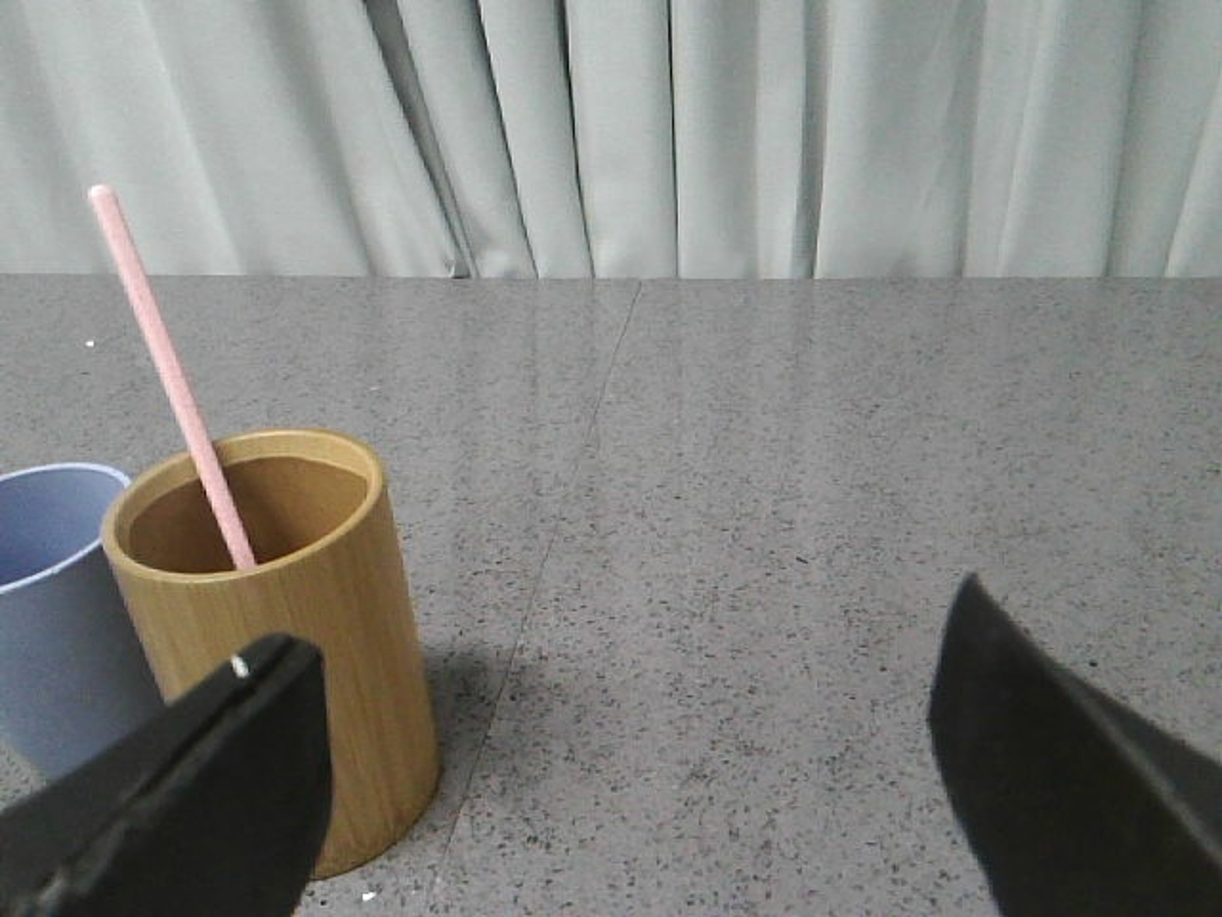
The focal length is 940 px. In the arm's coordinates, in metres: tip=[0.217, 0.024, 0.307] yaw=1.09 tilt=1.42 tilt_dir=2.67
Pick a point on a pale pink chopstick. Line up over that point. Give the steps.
Pale pink chopstick: pixel (174, 371)
Going straight down, the gripper lands: below the image
Gap right in the image: about -0.147 m
Gap up in the image: about 0.191 m
Image right, in the arm's axes = (cos(yaw), sin(yaw)) = (cos(1.09), sin(1.09)) = (0.462, 0.887)
Image up, in the arm's axes = (-sin(yaw), cos(yaw)) = (-0.887, 0.462)
Move = gap right * image right + gap up * image up = -0.147 * (0.462, 0.887) + 0.191 * (-0.887, 0.462) = (-0.237, -0.042) m
Target = tip + move = (0.217, 0.024) + (-0.237, -0.042) = (-0.020, -0.018) m
Distance to move = sqrt((-0.237)^2 + (-0.042)^2) = 0.241 m
Lined up already (within 0.02 m)? 0.241 >= 0.02, so no
